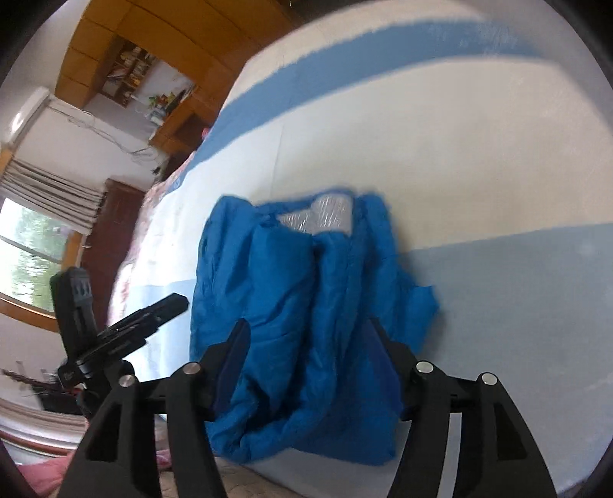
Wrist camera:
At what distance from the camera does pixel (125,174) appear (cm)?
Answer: The camera is 207.2 centimeters from pixel (125,174).
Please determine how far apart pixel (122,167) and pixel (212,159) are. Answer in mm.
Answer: Roughly 2562 millimeters.
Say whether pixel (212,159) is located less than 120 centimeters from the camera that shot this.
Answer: yes
